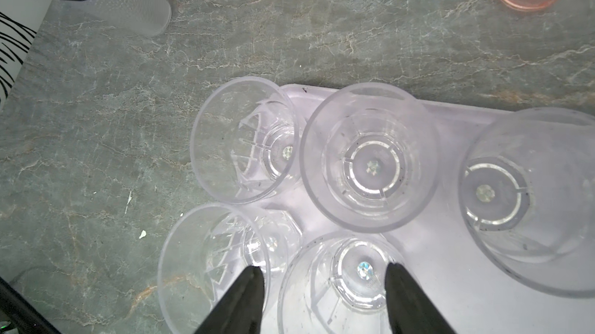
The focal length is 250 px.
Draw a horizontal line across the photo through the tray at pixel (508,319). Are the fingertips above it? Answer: yes
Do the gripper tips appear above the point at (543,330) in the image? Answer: yes
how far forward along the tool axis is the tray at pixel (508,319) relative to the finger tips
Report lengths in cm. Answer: 4.4 centimeters
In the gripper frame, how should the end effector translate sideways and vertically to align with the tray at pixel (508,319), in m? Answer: right by 0.140 meters; down by 0.112 meters
